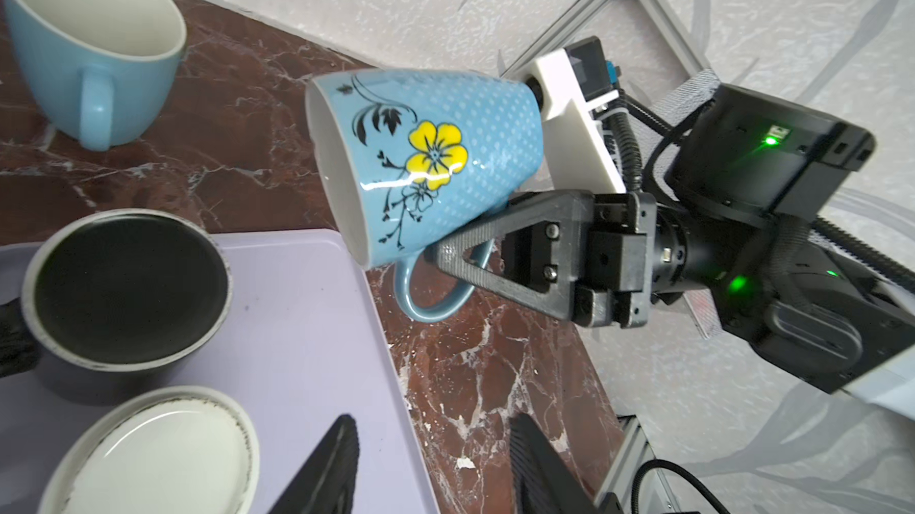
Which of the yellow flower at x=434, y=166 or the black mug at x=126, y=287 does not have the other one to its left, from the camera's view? the black mug
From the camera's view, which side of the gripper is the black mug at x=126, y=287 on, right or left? left
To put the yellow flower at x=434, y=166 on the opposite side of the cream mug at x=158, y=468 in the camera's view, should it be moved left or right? left
